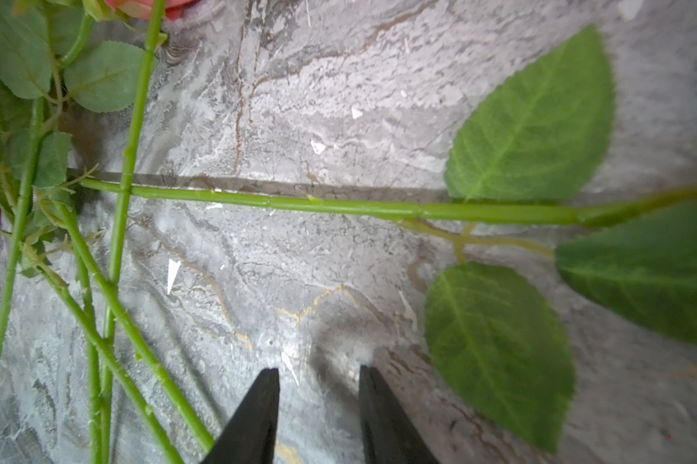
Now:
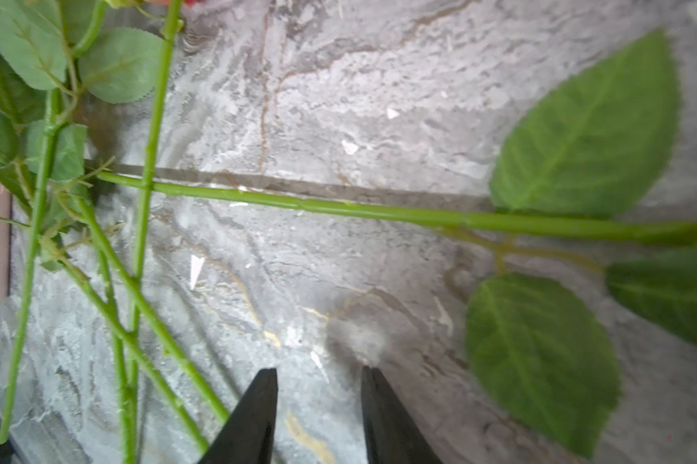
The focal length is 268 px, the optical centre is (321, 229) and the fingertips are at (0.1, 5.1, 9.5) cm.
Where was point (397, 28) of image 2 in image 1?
[359, 34]
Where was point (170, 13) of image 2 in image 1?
[151, 25]
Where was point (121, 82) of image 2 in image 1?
[107, 93]
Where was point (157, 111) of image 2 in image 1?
[137, 116]
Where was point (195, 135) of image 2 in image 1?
[175, 141]
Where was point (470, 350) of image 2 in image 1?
[430, 343]
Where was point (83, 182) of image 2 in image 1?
[66, 189]
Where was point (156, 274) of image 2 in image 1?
[134, 279]
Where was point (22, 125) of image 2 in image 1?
[8, 133]
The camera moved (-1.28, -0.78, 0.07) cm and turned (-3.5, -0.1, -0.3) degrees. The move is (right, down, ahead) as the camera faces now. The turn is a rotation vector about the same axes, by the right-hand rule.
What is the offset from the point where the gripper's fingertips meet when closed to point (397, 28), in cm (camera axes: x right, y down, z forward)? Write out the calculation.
Same point in image 1: (359, 34)
Lens distortion: small
With the camera's turn undone = (359, 34) rotated by (3.5, 0.1, 0.3) degrees = (362, 8)
Parallax in x = 362 − 397 = -35 px
Pixels from centre = 362 − 321 = 41 px
Depth = (focal length × move right − pixels from centre × move ahead) / parallax = (268 × (-1.28) − 41 × 0.07) / (-35) = (-343.04 − 2.87) / (-35) = -345.91 / (-35) = 9.9 cm
Right of the camera ≈ 2.8 cm
Down from the camera ≈ -6.9 cm
Offset = (right, down, depth) − fingertips = (2.8, -6.9, 9.9) − (0.1, 5.1, 9.5) = (2.7, -12.0, 0.4) cm
Between the fingers? no
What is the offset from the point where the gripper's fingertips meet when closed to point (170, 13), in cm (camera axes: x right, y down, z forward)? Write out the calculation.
Same point in image 1: (151, 25)
Lens distortion: small
With the camera's turn undone = (151, 25) rotated by (3.5, 0.1, 0.3) degrees = (144, -3)
Parallax in x = 144 − 170 = -26 px
Pixels from centre = 144 − 321 = -177 px
Depth = (focal length × move right − pixels from centre × move ahead) / parallax = (268 × (-1.28) − (-177) × 0.07) / (-26) = (-343.04 − (-12.39)) / (-26) = -330.65 / (-26) = 12.7 cm
Right of the camera ≈ -7.2 cm
Down from the camera ≈ -9.6 cm
Offset = (right, down, depth) − fingertips = (-7.2, -9.6, 12.7) − (0.1, 5.1, 9.5) = (-7.3, -14.7, 3.2) cm
Between the fingers? no
